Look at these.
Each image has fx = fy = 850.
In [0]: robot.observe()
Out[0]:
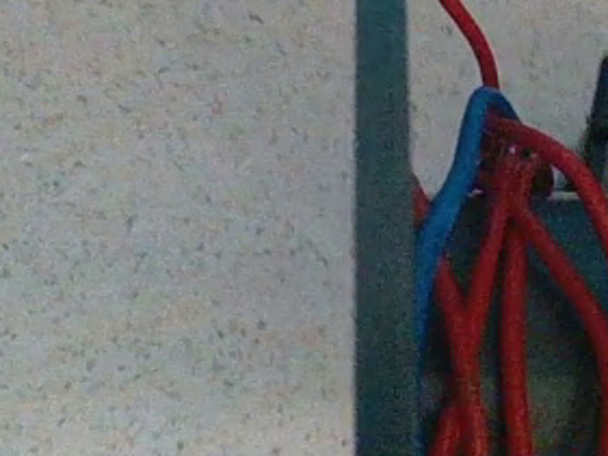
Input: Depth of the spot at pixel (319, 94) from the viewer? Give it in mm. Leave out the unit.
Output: 381
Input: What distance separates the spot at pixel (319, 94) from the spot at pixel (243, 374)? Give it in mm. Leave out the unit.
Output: 131
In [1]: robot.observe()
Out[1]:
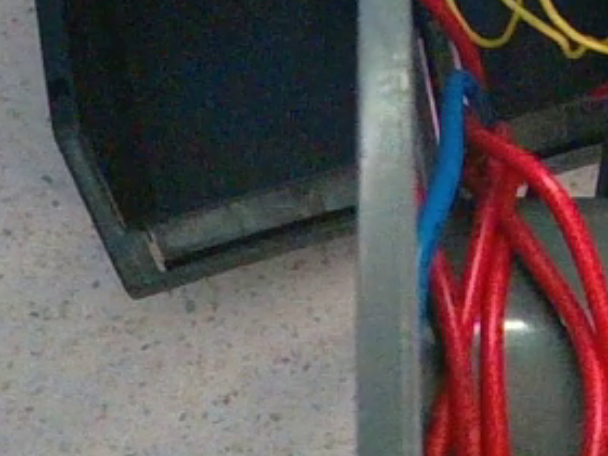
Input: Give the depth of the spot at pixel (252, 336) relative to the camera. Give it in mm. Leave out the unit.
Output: 320
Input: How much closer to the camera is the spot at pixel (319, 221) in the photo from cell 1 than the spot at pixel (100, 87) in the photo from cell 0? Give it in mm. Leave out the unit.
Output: 89
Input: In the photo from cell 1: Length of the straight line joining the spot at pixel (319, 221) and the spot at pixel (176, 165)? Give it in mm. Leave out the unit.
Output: 78
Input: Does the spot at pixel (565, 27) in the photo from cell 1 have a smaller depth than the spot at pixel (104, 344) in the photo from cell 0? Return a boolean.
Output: true
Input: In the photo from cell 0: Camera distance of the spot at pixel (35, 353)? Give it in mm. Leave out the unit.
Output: 339
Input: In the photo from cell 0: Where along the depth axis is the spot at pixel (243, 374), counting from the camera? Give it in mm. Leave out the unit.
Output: 332
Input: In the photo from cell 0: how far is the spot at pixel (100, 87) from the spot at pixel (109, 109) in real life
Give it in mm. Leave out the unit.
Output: 12
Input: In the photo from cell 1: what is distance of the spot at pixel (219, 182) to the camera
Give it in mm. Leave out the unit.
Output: 341
